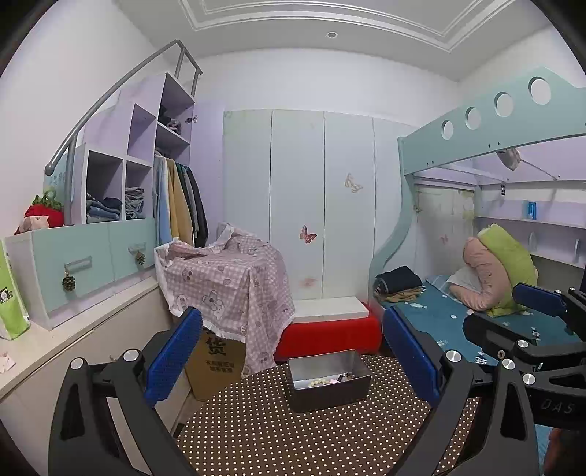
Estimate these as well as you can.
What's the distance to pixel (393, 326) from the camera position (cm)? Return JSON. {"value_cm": 10}
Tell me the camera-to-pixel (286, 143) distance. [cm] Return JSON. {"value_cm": 158}
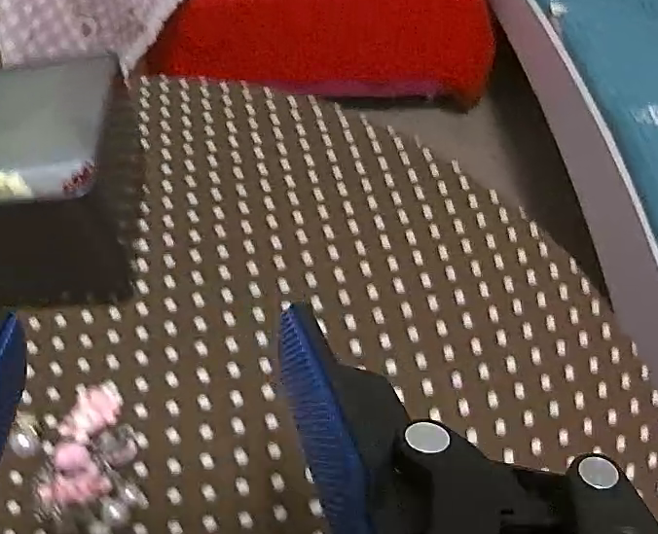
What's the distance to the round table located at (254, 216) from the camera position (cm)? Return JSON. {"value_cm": 28}
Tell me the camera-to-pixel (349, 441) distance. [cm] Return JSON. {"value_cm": 9}
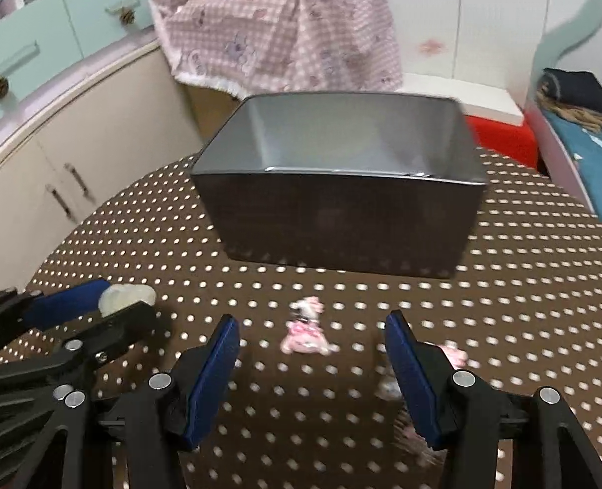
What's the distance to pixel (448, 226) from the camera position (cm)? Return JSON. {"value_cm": 13}
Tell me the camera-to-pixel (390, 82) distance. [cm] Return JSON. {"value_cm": 102}
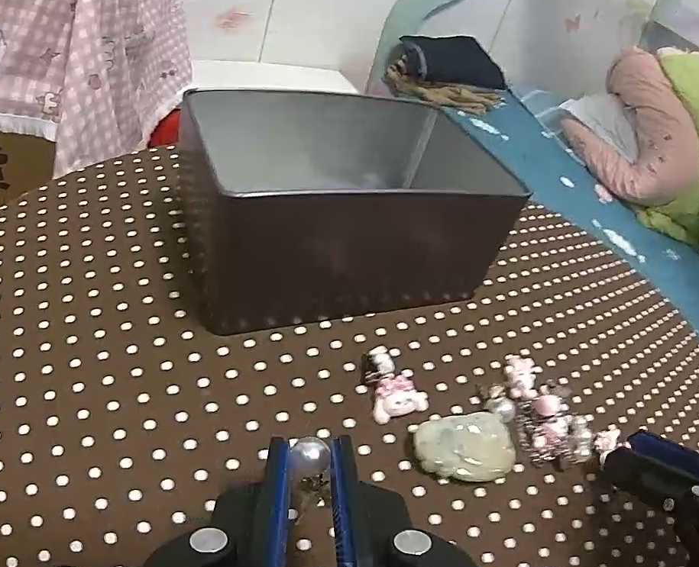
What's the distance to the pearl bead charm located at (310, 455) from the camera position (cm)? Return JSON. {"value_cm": 12}
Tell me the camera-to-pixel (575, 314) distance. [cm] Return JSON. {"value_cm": 27}
